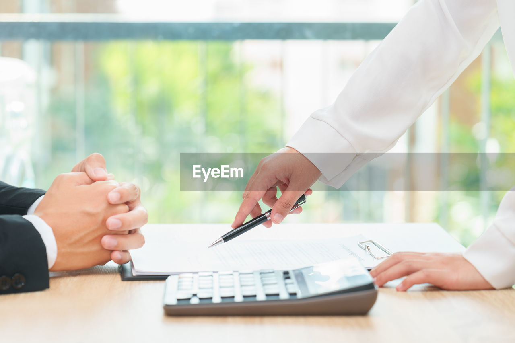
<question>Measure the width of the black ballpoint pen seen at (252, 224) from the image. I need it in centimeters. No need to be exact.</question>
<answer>~1 centimeter</answer>
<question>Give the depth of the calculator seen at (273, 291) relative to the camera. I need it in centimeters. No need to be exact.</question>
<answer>~58 centimeters</answer>
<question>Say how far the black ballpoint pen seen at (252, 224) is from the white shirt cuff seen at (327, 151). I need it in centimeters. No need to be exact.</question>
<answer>~12 centimeters</answer>
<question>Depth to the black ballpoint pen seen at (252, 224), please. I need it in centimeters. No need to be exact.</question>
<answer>~74 centimeters</answer>
